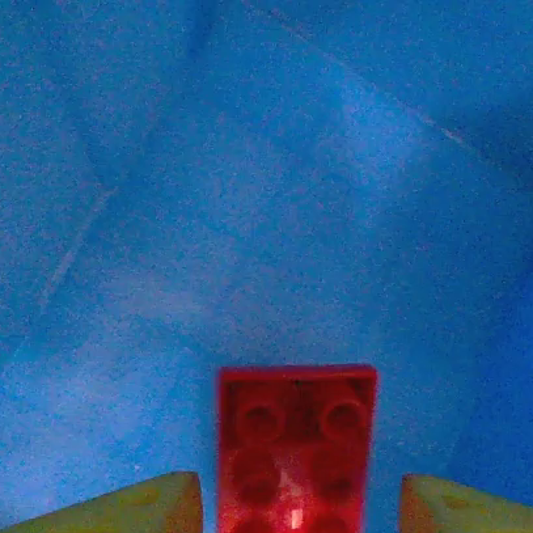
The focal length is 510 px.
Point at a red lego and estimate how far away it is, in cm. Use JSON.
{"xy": [294, 422], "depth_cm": 10.9}
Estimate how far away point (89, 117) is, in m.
0.10
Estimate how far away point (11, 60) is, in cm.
6.9
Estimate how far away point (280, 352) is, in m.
0.15
